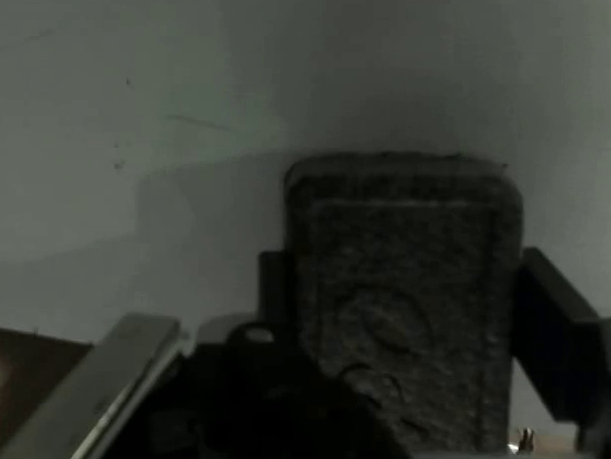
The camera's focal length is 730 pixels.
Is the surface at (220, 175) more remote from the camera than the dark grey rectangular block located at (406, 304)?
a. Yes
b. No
a. Yes

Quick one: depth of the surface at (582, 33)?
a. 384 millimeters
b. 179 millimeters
b. 179 millimeters

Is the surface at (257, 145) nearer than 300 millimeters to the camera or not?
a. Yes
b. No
a. Yes

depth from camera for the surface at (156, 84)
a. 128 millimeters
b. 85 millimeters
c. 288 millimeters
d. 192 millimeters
d. 192 millimeters

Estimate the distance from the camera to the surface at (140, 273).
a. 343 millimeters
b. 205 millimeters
b. 205 millimeters

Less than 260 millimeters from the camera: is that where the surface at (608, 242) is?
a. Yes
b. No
a. Yes

